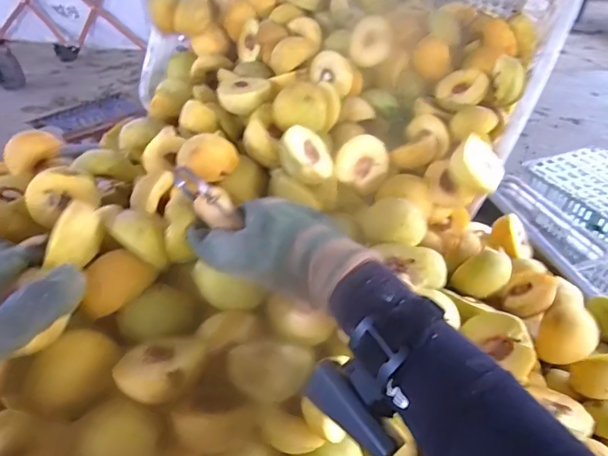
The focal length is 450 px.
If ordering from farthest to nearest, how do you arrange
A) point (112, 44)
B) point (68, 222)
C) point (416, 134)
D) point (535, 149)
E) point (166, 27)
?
point (112, 44)
point (535, 149)
point (166, 27)
point (416, 134)
point (68, 222)

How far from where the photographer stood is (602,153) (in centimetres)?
120.8

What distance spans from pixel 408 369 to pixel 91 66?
9.088ft

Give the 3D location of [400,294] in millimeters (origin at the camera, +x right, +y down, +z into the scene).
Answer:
(59, 41, 269)

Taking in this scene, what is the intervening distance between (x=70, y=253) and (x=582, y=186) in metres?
1.154

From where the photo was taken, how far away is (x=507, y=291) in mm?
451

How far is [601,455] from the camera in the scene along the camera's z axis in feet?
1.157

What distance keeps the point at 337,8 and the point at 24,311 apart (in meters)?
0.535

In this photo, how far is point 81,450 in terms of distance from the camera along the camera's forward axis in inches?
10.61

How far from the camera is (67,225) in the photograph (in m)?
0.340

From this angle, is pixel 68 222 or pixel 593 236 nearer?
pixel 68 222

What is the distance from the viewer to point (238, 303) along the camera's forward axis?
1.153 feet

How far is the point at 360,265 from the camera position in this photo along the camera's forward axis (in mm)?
285

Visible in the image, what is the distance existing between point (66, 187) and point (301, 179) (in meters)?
0.222

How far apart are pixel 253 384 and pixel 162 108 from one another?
1.284 feet

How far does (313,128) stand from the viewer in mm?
501

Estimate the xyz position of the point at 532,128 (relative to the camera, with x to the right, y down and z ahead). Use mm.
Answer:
(1037, -451, 1957)

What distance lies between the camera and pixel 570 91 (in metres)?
2.184

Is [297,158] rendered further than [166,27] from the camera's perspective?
No

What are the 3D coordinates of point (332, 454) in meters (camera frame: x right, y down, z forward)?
(0.023, 0.183, 0.359)

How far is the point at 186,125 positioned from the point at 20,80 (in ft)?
6.656

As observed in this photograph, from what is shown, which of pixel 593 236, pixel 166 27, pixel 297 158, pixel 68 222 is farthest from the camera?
pixel 593 236
